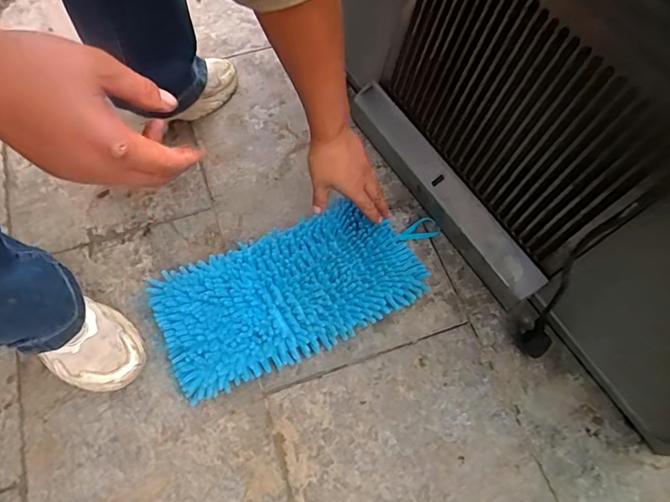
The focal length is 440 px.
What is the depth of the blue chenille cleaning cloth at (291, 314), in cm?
61.8
